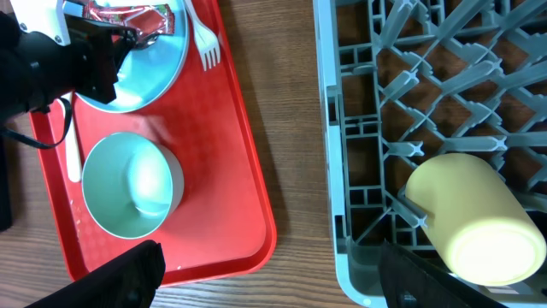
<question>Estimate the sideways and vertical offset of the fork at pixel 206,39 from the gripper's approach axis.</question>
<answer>76 millimetres left / 58 millimetres up</answer>
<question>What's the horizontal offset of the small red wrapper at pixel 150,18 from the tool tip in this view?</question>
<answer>141 millimetres left</answer>
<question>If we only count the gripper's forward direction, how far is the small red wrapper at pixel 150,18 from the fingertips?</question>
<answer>about 282 millimetres</answer>
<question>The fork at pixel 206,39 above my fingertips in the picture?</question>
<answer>yes</answer>
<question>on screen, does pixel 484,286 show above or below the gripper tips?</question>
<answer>below</answer>
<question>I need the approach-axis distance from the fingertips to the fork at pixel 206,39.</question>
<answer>about 272 millimetres</answer>
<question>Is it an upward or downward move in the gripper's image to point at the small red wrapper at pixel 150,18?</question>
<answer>up</answer>
